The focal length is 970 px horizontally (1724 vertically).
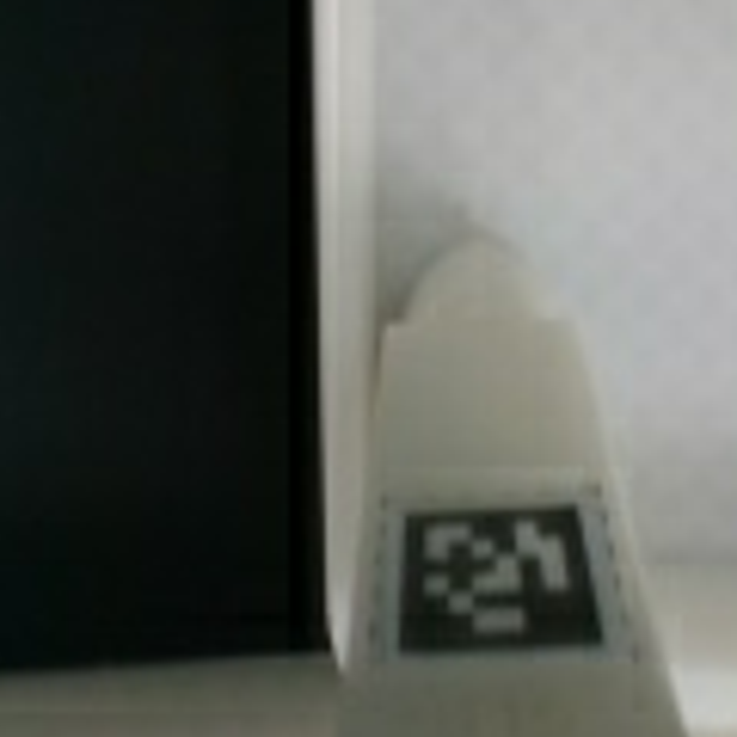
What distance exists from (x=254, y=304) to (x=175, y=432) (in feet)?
0.072

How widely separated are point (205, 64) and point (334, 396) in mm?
51

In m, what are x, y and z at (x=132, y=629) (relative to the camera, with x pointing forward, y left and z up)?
(0.199, 0.047, -0.030)

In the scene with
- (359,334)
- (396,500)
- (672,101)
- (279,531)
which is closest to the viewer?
(396,500)

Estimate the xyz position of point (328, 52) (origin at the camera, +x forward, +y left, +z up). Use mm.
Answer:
(161, 6, 29)

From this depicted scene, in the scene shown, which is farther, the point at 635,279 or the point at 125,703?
the point at 635,279

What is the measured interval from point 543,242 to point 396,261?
1.24 inches

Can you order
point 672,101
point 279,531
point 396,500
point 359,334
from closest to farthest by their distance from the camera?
point 396,500
point 359,334
point 672,101
point 279,531

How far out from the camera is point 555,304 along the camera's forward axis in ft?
0.577

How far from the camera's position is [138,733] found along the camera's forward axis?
14.9 centimetres

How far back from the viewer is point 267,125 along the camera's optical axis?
0.178 m

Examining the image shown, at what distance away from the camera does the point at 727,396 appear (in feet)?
0.578

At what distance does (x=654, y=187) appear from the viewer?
0.172m

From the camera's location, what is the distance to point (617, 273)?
0.175 meters

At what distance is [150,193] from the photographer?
183 millimetres

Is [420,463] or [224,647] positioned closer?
[420,463]

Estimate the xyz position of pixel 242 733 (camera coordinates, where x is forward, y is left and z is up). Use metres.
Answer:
(0.147, 0.019, -0.031)

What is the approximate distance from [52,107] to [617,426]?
0.108m

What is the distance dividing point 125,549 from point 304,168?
0.194ft

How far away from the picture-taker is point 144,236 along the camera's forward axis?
0.605 feet

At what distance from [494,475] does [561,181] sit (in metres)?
0.076

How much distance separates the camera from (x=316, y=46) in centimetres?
16.5
